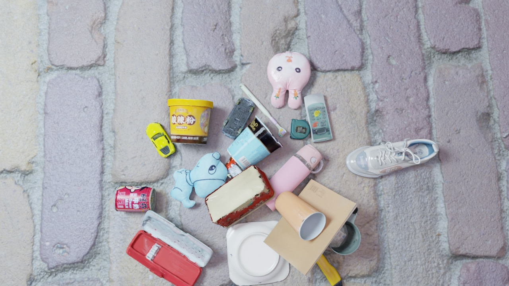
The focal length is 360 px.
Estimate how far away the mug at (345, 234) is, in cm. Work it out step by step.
Edge pixels: (357, 209), (329, 247)
Physical size ~ 12.3 cm
Size in the image = sqrt((357 - 329)**2 + (247 - 209)**2) = 47 px
Depth = focal length * physical size / size in the image = 360 * 12.3 / 47 = 94.2 cm
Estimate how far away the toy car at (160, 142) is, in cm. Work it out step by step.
Edge pixels: (150, 123), (170, 155)
Physical size ~ 10.3 cm
Size in the image = sqrt((170 - 150)**2 + (155 - 123)**2) = 38 px
Depth = focal length * physical size / size in the image = 360 * 10.3 / 38 = 97.6 cm
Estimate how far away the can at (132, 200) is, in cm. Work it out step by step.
Edge pixels: (114, 198), (155, 200)
Physical size ~ 10.7 cm
Size in the image = sqrt((155 - 114)**2 + (200 - 198)**2) = 41 px
Depth = focal length * physical size / size in the image = 360 * 10.7 / 41 = 94.0 cm
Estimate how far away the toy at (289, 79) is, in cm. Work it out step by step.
Edge pixels: (290, 51), (290, 108)
Physical size ~ 15.6 cm
Size in the image = 108 - 51 = 57 px
Depth = focal length * physical size / size in the image = 360 * 15.6 / 57 = 98.5 cm
